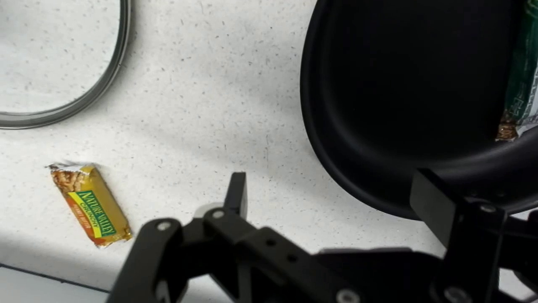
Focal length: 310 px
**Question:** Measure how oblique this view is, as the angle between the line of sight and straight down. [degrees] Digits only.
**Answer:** 35

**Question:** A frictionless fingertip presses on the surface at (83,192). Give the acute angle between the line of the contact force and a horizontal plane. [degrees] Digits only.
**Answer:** 82

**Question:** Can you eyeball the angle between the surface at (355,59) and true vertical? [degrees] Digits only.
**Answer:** 85

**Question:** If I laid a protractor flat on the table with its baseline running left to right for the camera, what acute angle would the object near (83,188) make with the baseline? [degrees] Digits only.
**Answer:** 84

